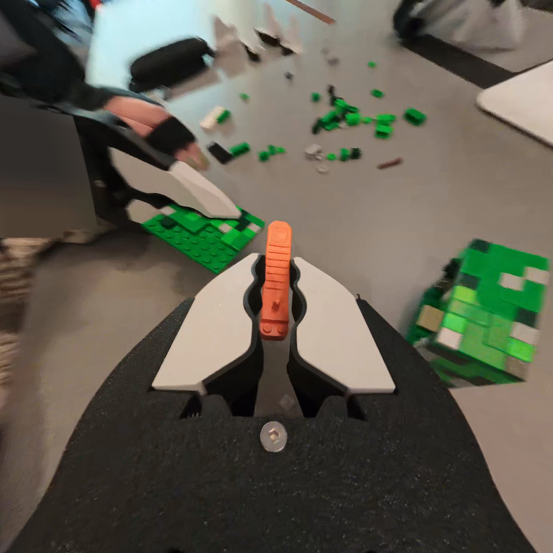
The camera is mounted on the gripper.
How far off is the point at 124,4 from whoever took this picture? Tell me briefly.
Maybe 98.2 cm.
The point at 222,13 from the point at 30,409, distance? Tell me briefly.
Roughly 103.6 cm in a straight line.
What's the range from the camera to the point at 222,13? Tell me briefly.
I'd say 69.8 cm.
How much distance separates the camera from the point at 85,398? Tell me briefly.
Approximately 18.3 cm.
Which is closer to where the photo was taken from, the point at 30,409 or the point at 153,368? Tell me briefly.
The nearer one is the point at 153,368.
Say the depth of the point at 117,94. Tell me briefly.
Close to 17.6 cm.
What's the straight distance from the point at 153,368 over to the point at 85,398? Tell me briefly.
Roughly 17.8 cm.
